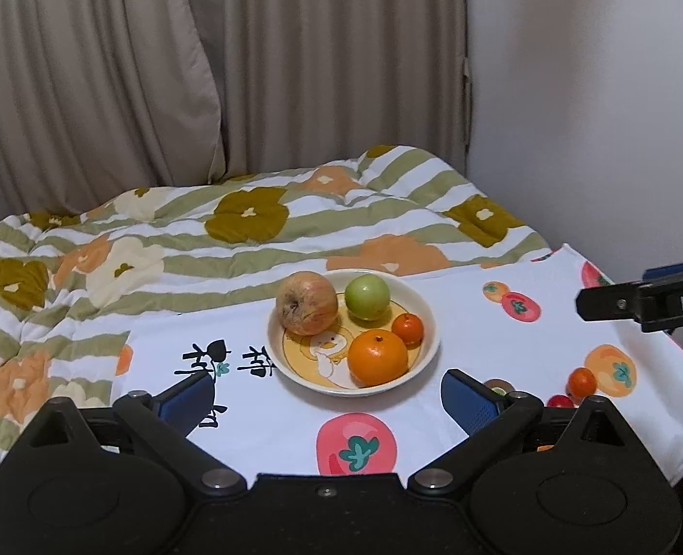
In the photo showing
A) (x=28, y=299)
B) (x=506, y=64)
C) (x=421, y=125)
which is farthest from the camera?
(x=421, y=125)

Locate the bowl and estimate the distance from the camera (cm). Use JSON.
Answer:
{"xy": [432, 344], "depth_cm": 37.6}

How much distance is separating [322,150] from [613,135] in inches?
43.22

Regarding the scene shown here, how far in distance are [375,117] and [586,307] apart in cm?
141.2

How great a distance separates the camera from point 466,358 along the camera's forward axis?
0.400m

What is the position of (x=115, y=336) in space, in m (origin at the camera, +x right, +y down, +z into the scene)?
(-0.520, 0.131, 0.708)

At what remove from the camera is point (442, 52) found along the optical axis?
1263 millimetres

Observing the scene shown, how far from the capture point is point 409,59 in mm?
1295

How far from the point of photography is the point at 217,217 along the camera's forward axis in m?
1.066

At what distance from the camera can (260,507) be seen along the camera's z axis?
5.2 centimetres

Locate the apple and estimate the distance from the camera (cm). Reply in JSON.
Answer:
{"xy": [307, 303], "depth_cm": 39.1}

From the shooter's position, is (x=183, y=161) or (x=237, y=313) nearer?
(x=237, y=313)

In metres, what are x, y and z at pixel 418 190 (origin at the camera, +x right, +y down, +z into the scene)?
(0.258, -0.291, 1.169)

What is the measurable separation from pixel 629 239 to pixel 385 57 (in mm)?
1108

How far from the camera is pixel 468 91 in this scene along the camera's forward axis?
4.354 feet

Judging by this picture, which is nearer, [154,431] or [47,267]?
[154,431]

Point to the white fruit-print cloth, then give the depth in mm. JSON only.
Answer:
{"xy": [455, 305], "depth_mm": 476}

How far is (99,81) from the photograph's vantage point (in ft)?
3.206

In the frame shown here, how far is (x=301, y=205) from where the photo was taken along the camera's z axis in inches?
39.72

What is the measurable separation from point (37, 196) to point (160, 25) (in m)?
0.930
